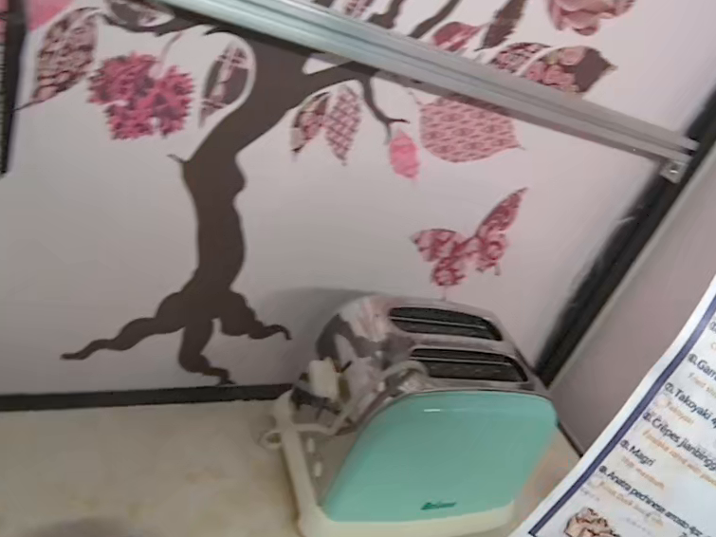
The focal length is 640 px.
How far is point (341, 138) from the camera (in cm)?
67.2
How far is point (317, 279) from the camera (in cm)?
77.9
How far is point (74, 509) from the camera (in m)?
0.57
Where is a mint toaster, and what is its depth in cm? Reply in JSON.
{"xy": [416, 424], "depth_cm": 59.2}
